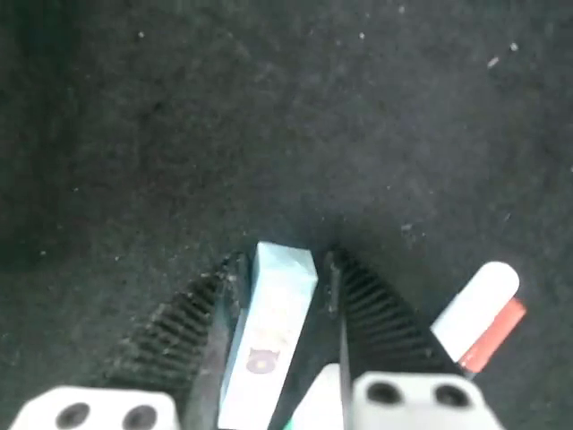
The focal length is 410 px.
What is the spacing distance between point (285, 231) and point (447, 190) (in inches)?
1.81

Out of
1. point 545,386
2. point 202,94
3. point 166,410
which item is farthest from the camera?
point 545,386

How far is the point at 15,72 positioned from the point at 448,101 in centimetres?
10.7

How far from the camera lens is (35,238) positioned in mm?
116

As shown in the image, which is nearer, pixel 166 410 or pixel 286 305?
pixel 166 410

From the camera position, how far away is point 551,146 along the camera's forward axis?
10.8 centimetres

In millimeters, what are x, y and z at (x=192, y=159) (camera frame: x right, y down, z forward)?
(-23, -13, 107)

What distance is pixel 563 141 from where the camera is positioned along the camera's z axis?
10.8 cm

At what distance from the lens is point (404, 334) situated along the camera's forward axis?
0.09m

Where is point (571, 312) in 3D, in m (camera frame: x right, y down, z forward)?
(0.092, 0.033, 0.129)

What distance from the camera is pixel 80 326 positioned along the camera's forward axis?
0.13m

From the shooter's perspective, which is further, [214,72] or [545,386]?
[545,386]

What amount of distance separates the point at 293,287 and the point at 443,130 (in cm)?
5.7

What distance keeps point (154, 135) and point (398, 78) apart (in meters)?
0.06

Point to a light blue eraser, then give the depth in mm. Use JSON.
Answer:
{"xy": [273, 323], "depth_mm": 115}

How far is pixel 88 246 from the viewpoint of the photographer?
11.7cm

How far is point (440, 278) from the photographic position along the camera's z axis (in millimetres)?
123

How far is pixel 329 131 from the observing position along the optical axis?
0.345ft
